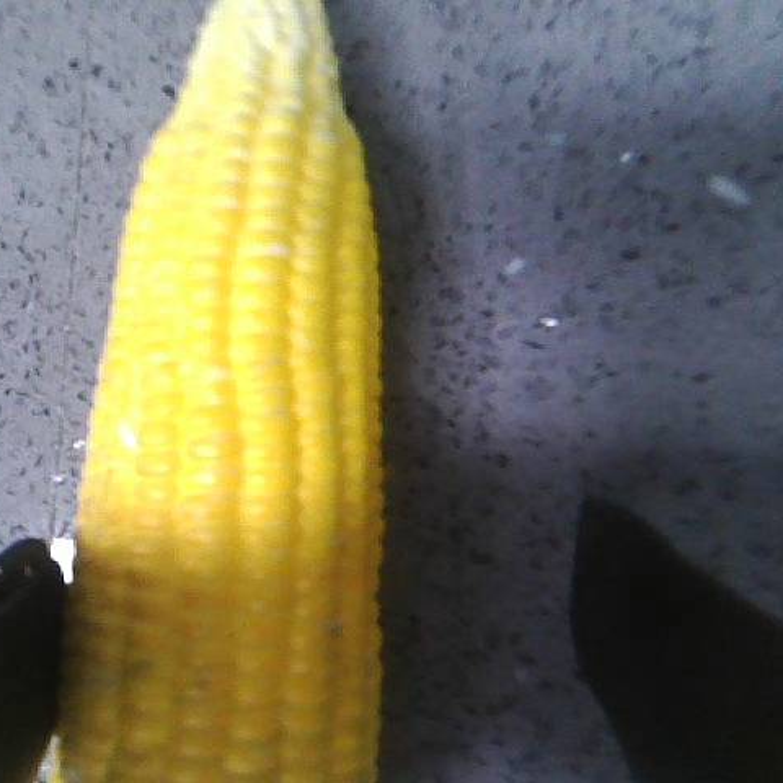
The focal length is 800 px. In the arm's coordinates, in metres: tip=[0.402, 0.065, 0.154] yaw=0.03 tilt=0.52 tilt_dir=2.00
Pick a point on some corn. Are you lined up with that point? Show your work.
Corn: pixel (221, 659)
Going straight down, the gripper lands at: (332, 593)
Offset right in the image ≈ -0.013 m
Offset up in the image ≈ -0.008 m
Image right, in the arm's axes = (cos(yaw), sin(yaw)) = (cos(0.03), sin(0.03)) = (1.000, 0.030)
Image up, in the arm's axes = (-sin(yaw), cos(yaw)) = (-0.030, 1.000)
Move = offset right × image right + offset up × image up = -0.013 × (1.000, 0.030) + (-0.008) × (-0.030, 1.000) = (-0.013, -0.008) m
New position = tip + move = (0.402, 0.065) + (-0.013, -0.008) = (0.389, 0.057) m
Distance to move = √((-0.013)² + (-0.008)²) = 0.015 m
Lined up (within 0.02 m)? 0.015 < 0.02, so yes
